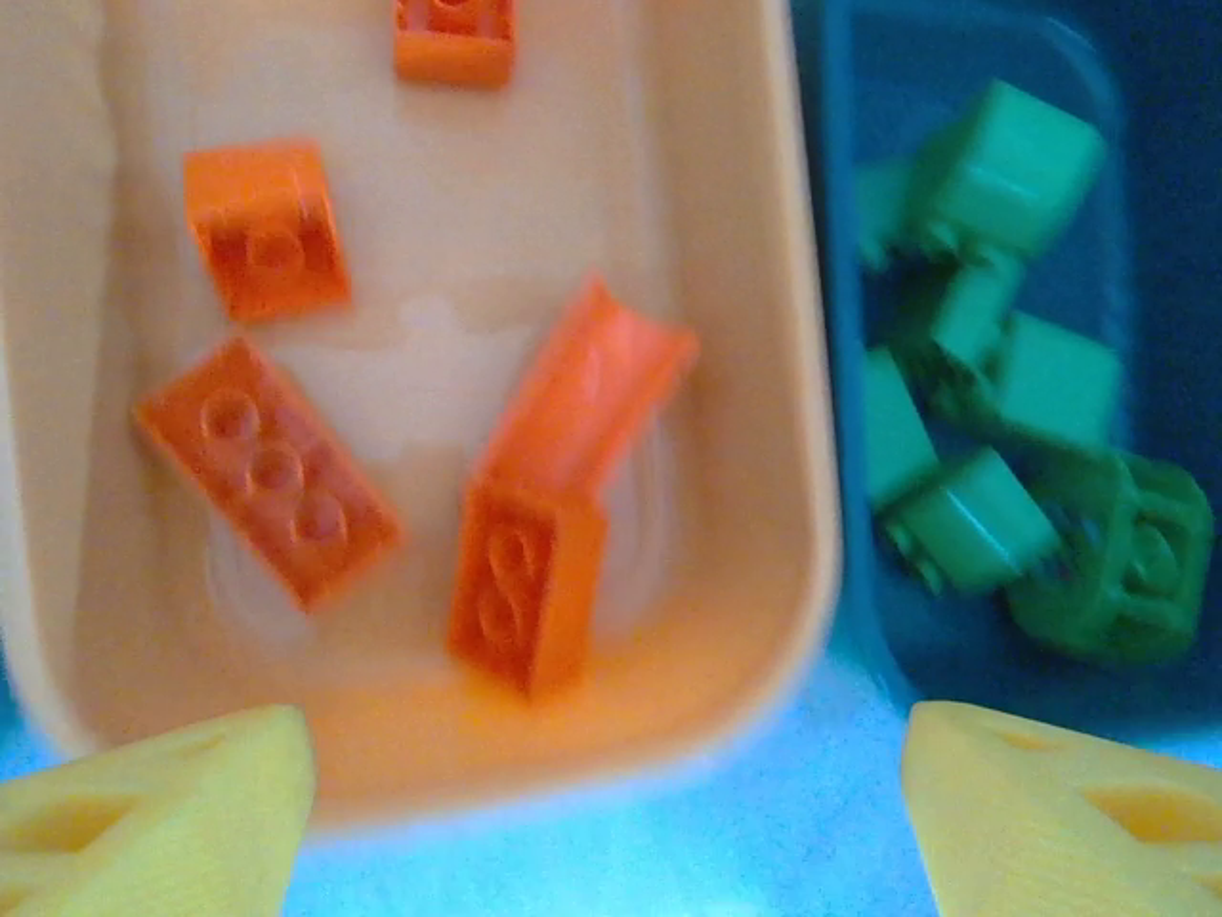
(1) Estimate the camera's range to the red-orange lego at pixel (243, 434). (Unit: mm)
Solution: 181 mm
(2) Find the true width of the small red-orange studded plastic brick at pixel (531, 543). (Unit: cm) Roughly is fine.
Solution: 4 cm
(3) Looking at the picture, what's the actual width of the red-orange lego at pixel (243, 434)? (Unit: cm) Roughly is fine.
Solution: 3 cm
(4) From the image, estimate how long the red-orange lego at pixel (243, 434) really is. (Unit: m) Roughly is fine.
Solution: 0.06 m
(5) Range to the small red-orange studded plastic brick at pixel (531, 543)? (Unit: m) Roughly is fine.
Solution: 0.18 m
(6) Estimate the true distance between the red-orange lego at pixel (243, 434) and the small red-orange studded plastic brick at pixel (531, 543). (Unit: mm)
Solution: 75 mm
